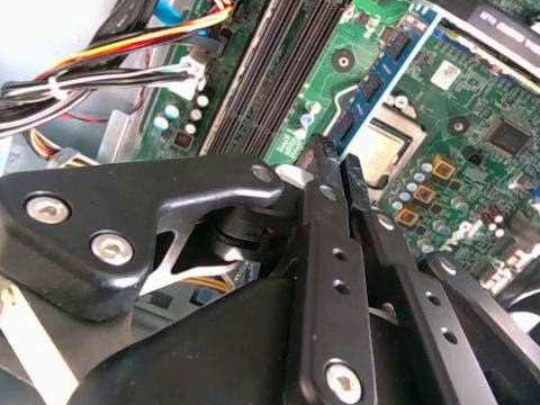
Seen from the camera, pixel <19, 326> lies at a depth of 3 inches.
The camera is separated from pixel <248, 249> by 5 inches.
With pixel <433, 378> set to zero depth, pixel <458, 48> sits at 6 inches.
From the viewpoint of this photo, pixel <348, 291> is 3 inches away.
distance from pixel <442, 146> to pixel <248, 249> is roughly 7 inches
